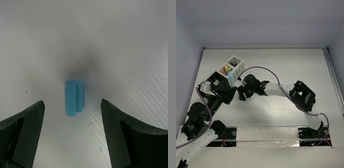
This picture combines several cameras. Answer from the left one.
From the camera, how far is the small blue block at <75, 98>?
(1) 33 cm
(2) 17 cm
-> (2) 17 cm
